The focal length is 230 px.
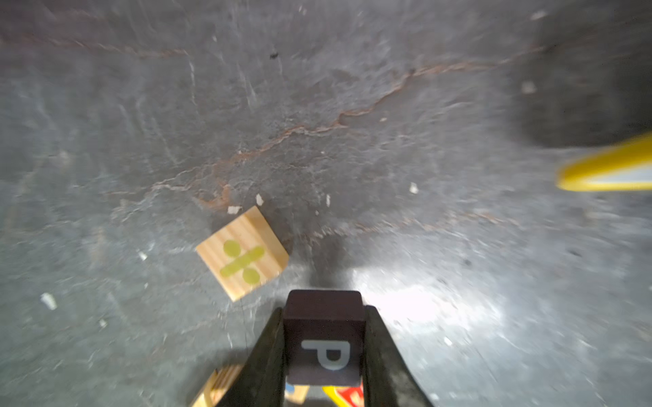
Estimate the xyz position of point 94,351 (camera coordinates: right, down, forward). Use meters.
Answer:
(-0.142, 0.091, 0.140)

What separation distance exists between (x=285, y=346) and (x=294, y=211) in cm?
5.2

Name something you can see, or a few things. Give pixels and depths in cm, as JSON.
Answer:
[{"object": "tan division-sign block", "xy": [243, 252], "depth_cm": 10.2}]

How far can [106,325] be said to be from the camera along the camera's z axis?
0.443ft

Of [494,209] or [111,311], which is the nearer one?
[494,209]

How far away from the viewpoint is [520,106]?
0.306ft

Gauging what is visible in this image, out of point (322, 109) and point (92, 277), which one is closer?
point (322, 109)

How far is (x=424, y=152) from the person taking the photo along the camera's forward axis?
100mm

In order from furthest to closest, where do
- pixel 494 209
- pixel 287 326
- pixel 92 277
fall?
pixel 92 277
pixel 494 209
pixel 287 326

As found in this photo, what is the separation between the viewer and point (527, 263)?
0.107m

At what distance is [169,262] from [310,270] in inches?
3.01

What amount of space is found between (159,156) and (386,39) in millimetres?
114

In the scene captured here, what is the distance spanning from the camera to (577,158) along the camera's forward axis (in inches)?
3.76

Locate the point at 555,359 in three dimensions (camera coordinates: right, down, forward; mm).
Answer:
(117, 80, 117)

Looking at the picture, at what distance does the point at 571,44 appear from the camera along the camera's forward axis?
87mm

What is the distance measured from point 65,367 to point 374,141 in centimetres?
22.9

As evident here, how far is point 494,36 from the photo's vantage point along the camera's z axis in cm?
8.9

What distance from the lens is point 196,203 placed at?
11.4 centimetres
